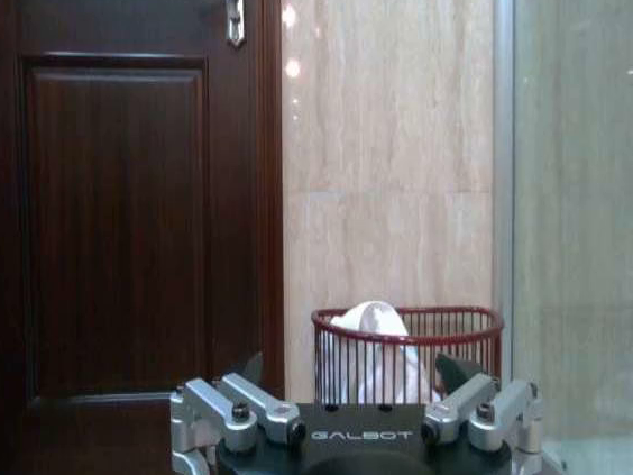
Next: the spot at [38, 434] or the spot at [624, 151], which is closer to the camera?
The spot at [624, 151].
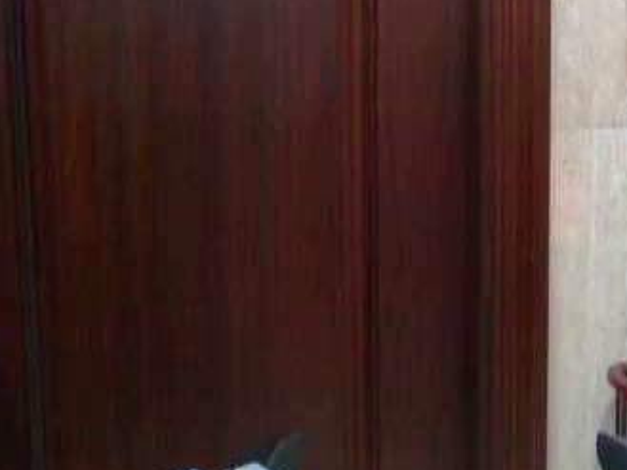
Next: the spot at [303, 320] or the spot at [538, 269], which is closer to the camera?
The spot at [538, 269].
